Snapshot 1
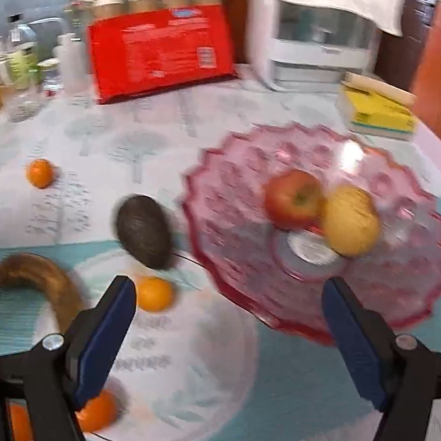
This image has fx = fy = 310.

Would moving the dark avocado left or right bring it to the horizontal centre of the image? Right.
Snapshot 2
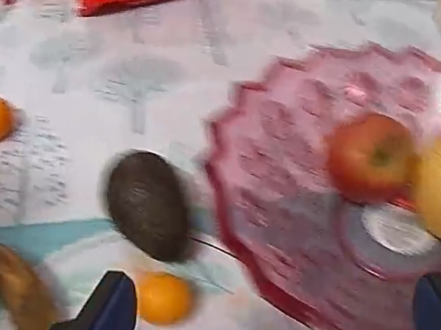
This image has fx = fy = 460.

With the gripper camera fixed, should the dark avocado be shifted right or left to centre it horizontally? Right.
